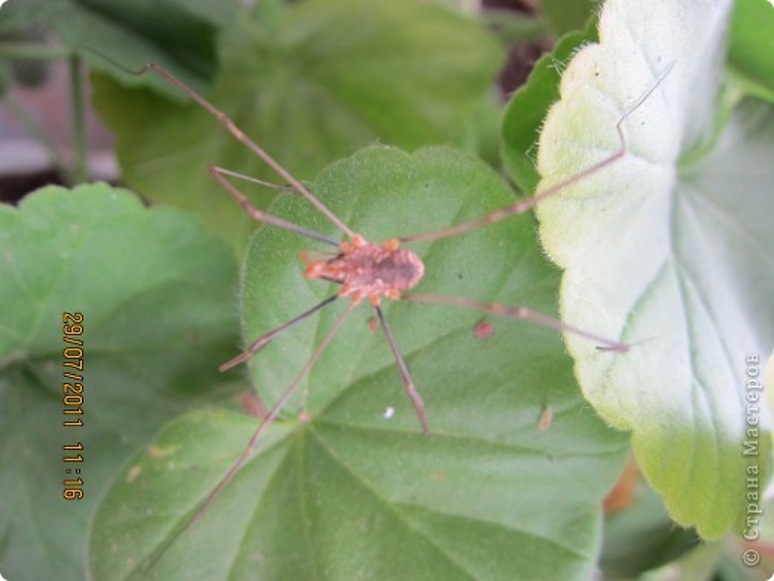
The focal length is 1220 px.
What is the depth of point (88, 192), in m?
0.080
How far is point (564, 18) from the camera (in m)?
0.090
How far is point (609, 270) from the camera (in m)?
0.072
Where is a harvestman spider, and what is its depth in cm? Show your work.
Location: (374, 268)
Edge pixels: (222, 367), (624, 152)
Apparent size = √((624 - 222)² + (367 - 152)²) = 456 px
Real size ≈ 2.9 cm
Depth = focal length · real size / apparent size = 1220 · 2.9 / 456 = 7.8 cm
